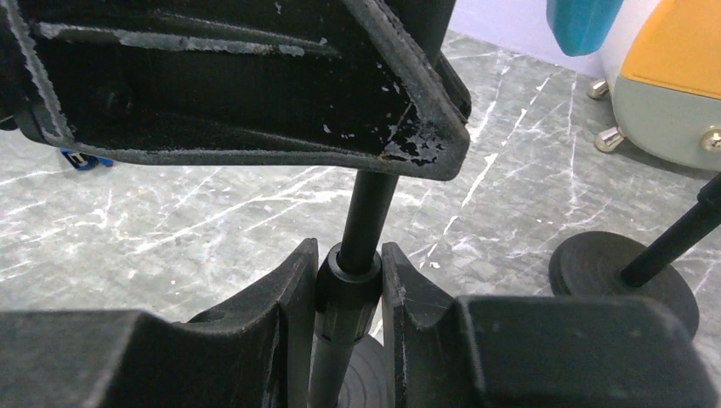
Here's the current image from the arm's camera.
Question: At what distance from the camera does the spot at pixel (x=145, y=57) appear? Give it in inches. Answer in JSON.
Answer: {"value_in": 2.8}

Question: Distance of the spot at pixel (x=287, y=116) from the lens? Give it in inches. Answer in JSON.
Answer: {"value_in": 3.1}

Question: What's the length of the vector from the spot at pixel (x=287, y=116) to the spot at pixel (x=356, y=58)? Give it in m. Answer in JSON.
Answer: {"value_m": 0.019}

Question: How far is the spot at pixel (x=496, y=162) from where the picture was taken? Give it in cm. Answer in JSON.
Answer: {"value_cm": 40.7}

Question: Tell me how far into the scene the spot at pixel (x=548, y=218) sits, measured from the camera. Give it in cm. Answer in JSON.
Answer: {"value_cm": 35.7}

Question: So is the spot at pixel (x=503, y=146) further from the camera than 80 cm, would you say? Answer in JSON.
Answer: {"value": false}

